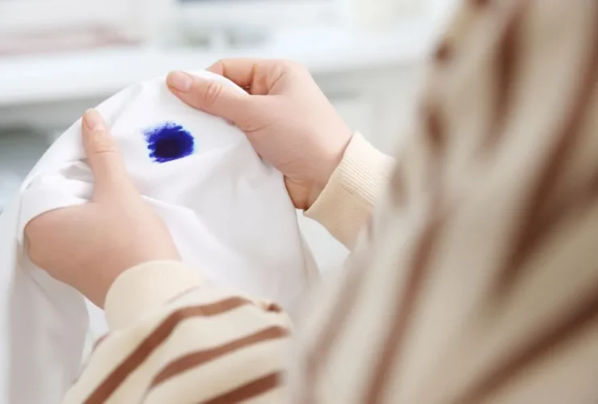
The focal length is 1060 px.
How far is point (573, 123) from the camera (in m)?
0.41
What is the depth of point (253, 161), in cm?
78.8
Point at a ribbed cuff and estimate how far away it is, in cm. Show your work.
Location: (352, 191)
Endpoints: (331, 233), (373, 147)
Apparent span = sqrt((373 - 331)^2 + (233 - 147)^2) = 96 px
Physical span: about 7.0 cm
Depth = focal length * physical span / apparent span = 1060 * 7.0 / 96 = 77.3 cm
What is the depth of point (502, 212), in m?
0.41
